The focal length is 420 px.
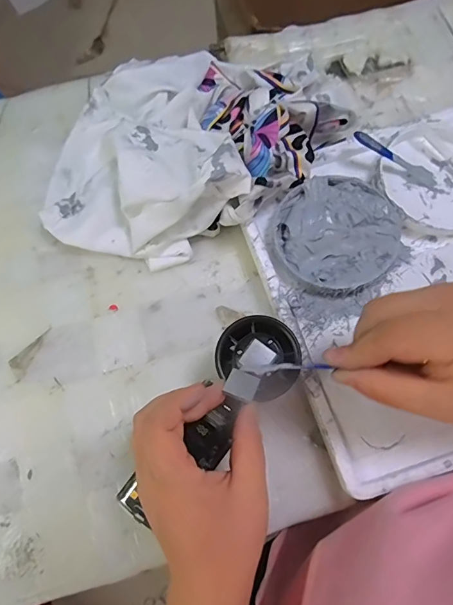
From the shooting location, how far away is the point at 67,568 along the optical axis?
29.1 centimetres

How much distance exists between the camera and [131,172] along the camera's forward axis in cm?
33.6

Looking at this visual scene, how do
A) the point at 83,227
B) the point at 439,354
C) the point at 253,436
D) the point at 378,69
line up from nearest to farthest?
the point at 439,354 → the point at 253,436 → the point at 83,227 → the point at 378,69

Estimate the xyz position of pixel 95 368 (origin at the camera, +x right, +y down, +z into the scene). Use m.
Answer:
(-0.108, 0.054, 0.335)

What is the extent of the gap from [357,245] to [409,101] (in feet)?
0.581

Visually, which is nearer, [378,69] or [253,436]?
[253,436]

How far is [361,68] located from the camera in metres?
0.432

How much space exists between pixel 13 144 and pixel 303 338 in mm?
324

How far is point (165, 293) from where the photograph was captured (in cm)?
35.6

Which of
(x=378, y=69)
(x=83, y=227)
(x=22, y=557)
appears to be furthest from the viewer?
(x=378, y=69)

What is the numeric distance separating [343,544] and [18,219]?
368mm

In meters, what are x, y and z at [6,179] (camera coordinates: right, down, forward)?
(-0.204, -0.113, 0.385)

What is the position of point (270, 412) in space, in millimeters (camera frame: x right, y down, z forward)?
(35, 88, 330)

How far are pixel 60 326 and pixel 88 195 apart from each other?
11.8cm

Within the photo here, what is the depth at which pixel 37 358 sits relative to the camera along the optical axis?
33.6cm

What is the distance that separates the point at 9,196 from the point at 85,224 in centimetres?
8.7

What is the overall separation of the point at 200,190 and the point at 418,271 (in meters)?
0.189

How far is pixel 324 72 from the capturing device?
430 mm

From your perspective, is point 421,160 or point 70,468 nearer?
point 70,468

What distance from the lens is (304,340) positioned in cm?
33.0

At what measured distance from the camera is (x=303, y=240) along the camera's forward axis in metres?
0.348

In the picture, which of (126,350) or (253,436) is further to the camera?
(126,350)

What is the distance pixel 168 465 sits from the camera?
0.217m
